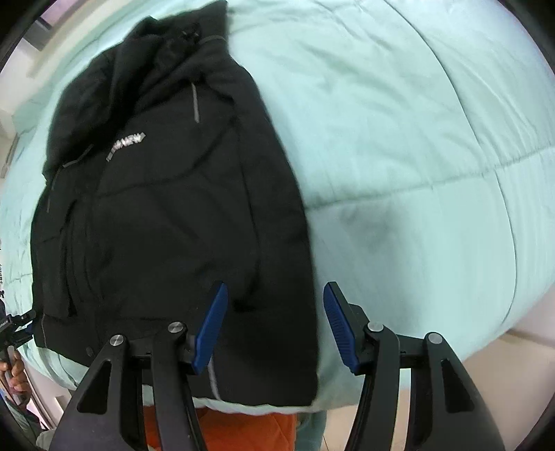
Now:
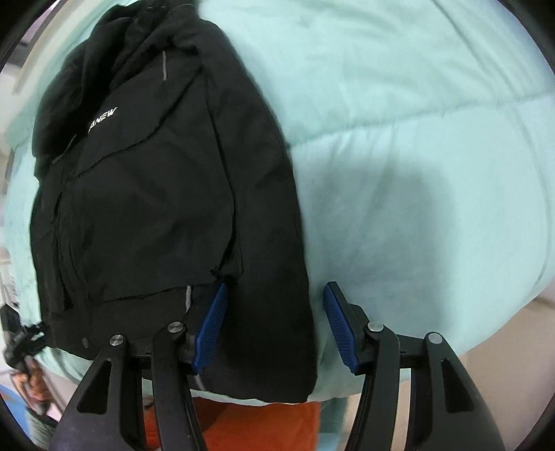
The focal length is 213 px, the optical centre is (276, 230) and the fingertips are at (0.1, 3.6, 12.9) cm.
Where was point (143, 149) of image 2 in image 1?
[173, 187]
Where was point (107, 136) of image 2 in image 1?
[135, 163]
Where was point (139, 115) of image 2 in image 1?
[172, 152]
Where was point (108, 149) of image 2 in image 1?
[136, 178]
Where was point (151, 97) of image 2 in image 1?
[184, 137]
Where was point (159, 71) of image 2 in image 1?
[190, 108]
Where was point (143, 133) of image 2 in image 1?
[175, 172]
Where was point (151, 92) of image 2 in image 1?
[184, 132]
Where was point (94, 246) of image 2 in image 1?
[114, 265]
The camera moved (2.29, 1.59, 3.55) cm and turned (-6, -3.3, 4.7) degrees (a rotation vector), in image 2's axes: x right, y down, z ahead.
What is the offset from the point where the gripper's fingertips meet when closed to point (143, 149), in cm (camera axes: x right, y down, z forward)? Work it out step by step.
Match in image 1: (173, 187)
Lens distortion: too large to triangulate
Estimated depth ≈ 13.5 cm
Right of the camera ≈ -10.6 cm
Down from the camera ≈ -6.5 cm
Offset = (right, down, depth) - fingertips = (-10.6, -6.5, 13.5) - (0.1, 3.6, 12.9) = (-10.7, -10.1, 0.6) cm
Is that point where the fingertips would close? no
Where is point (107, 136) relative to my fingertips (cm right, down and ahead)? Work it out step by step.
Match in image 1: (135, 163)
Lens distortion: too large to triangulate
Estimated depth ≈ 14.3 cm
Right of the camera ≈ -16.6 cm
Down from the camera ≈ -9.3 cm
Offset = (right, down, depth) - fingertips = (-16.6, -9.3, 14.3) - (0.1, 3.6, 12.9) = (-16.7, -12.9, 1.4) cm
Is that point where the fingertips would close? no
